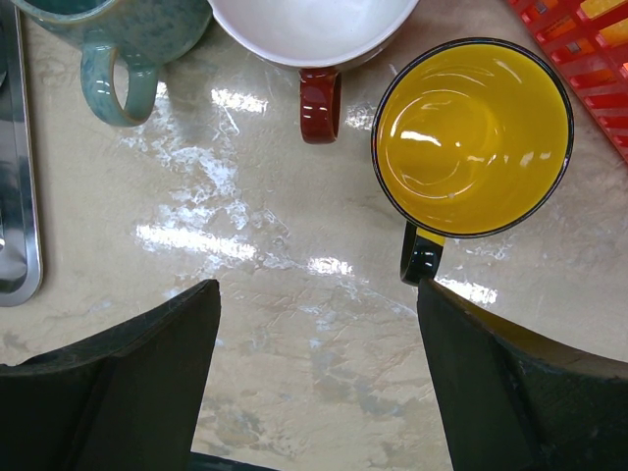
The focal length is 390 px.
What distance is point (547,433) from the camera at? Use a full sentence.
The distance from the camera to point (547,433) is 2.5 inches.
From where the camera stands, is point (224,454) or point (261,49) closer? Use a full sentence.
Looking at point (224,454) and point (261,49), what sits nearer the lens is point (261,49).
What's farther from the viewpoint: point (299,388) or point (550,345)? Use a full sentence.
In terms of distance to the camera, between point (299,388) and point (550,345) the larger belongs to point (299,388).
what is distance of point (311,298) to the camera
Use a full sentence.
The z-distance from the camera to point (311,298) is 11.4 inches.
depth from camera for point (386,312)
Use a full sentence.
Measured from the camera, point (386,312) is 11.2 inches away.
